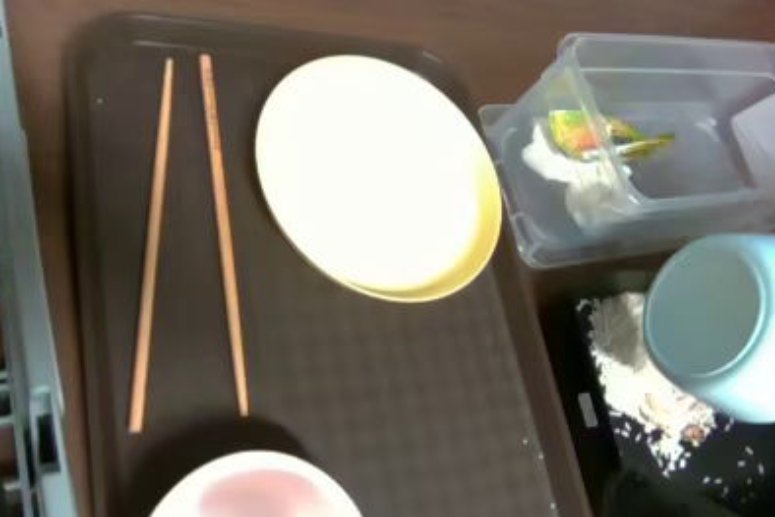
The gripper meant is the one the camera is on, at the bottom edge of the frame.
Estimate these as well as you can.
gripper to the yellow plate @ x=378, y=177: go left or go right?

right

Find: distance between gripper tips and the wooden chopstick @ x=164, y=120. Report lengths in cm. Just the number.

35.1

